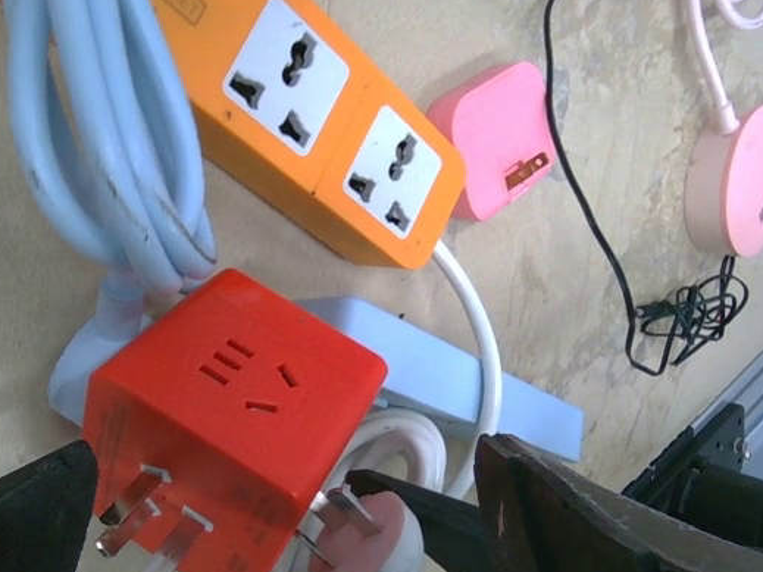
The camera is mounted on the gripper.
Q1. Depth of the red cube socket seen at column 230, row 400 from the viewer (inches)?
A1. ~6 in

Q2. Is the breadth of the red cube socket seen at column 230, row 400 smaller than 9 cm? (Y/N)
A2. Y

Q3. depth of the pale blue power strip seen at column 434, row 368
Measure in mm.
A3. ~238 mm

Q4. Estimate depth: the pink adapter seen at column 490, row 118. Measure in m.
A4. ~0.27 m

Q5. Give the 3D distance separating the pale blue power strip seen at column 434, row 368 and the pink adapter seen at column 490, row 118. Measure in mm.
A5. ~112 mm

